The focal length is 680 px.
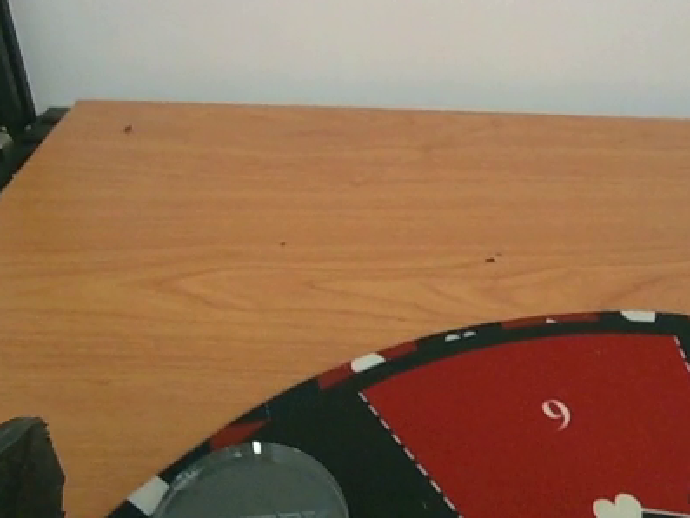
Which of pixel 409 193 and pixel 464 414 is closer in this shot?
pixel 464 414

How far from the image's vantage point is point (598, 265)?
1.107ft

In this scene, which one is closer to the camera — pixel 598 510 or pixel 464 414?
pixel 598 510

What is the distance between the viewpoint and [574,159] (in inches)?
16.83

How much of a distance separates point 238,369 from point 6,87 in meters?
0.324

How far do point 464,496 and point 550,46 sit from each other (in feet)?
1.130

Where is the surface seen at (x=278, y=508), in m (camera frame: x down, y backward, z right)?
(0.077, -0.217, -0.020)

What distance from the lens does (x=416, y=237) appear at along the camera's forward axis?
35.3cm

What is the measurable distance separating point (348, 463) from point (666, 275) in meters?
0.193

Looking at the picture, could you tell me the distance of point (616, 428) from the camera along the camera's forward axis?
254 millimetres

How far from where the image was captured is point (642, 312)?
30.7cm

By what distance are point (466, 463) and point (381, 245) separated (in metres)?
0.134

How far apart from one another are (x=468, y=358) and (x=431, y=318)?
0.029 meters

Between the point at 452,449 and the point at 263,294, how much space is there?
0.115 meters

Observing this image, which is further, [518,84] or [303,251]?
[518,84]

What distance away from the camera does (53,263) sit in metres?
0.329

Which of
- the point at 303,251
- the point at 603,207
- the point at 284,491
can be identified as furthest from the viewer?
the point at 603,207

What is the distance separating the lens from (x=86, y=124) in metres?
0.448

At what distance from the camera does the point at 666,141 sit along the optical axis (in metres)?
0.449

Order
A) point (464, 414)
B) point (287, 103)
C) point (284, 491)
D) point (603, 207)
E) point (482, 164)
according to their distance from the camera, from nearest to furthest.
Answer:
point (284, 491), point (464, 414), point (603, 207), point (482, 164), point (287, 103)

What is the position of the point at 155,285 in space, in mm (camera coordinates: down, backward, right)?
(12, -318, -87)

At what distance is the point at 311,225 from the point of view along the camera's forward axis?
0.360 meters

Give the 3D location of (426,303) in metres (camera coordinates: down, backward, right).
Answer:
(0.020, -0.312, 0.037)
